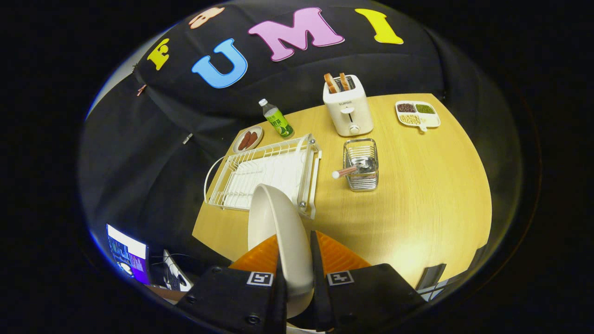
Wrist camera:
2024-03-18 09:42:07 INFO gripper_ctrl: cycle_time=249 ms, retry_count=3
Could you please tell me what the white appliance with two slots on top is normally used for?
Toasting bread
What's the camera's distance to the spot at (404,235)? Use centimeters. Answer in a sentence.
The depth of the spot at (404,235) is 24.3 cm.
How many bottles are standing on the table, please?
One
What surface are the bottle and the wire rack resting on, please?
A light wooden table
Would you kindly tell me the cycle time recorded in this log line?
249 ms
